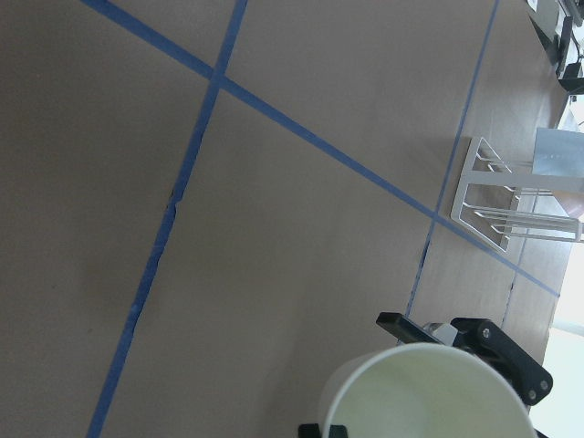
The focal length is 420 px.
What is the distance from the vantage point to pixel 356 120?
44.9cm

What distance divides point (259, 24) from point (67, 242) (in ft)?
0.73

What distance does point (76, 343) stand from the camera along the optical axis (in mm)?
284

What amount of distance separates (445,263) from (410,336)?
16.82 inches

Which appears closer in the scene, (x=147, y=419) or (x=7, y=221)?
(x=7, y=221)

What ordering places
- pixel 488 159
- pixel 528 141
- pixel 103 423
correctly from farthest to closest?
pixel 528 141 → pixel 488 159 → pixel 103 423

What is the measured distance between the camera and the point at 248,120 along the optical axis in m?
0.35

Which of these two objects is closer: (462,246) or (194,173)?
(194,173)

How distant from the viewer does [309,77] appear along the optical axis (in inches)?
15.50

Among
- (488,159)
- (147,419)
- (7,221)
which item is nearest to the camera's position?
(7,221)

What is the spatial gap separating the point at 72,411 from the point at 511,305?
0.86 meters

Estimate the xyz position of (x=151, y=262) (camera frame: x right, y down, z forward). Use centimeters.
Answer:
(-10.4, 3.0, 31.2)

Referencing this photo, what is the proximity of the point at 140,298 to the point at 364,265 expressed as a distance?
27.2cm

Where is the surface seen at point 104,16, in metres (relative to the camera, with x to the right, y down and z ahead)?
(-0.118, -0.128, 0.265)

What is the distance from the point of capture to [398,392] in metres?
0.23

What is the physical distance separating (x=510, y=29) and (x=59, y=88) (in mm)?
690

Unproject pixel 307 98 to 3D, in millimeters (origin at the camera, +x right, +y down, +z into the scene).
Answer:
(14, -115, 396)

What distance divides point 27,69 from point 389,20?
363 millimetres

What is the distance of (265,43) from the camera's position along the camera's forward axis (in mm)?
352

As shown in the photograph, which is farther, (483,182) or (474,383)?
(483,182)

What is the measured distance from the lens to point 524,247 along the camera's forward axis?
894mm

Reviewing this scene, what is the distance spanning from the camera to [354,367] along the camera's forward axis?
19.7 centimetres

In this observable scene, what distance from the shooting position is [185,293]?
33.6cm
